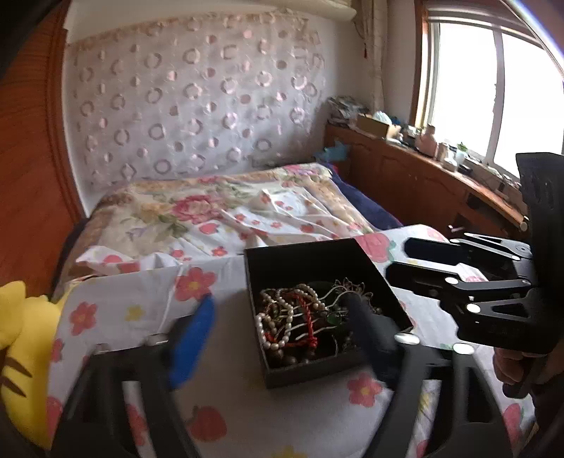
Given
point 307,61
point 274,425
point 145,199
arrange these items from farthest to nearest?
point 307,61 → point 145,199 → point 274,425

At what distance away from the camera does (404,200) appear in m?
1.35

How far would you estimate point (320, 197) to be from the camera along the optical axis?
1.04 m

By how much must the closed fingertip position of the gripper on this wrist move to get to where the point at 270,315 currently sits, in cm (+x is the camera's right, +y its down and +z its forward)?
(-1.0, 3.7, 6.6)

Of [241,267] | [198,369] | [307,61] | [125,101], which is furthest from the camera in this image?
[307,61]

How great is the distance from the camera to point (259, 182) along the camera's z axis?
3.793 feet

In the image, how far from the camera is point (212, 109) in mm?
1510

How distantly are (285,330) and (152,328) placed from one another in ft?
0.48

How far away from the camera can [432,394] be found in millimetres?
137

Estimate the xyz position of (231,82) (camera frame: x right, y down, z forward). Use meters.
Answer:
(-0.421, -1.304, 1.419)

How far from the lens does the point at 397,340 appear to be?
6.9 centimetres

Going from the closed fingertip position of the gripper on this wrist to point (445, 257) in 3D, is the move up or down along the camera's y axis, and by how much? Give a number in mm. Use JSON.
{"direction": "up", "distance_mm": 20}

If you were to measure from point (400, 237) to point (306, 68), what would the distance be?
1952 mm

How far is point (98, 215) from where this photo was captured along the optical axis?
30.40 inches

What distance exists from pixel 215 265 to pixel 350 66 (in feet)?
7.82

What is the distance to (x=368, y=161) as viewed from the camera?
5.222 feet

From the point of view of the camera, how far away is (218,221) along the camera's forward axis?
834mm

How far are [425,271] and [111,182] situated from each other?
216.7 cm

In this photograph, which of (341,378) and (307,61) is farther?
(307,61)

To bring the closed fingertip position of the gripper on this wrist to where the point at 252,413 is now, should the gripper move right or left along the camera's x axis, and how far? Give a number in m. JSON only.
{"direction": "left", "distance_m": 0.024}

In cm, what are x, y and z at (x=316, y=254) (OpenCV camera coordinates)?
(3.8, 1.7, 23.7)

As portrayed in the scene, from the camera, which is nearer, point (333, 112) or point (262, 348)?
point (262, 348)

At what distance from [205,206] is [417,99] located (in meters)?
1.88

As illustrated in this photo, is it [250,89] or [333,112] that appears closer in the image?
[250,89]

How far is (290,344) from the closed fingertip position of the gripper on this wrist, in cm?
6.5

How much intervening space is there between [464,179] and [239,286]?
1.39m

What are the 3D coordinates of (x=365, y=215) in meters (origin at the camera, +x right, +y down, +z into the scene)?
(0.396, -0.117, 0.976)
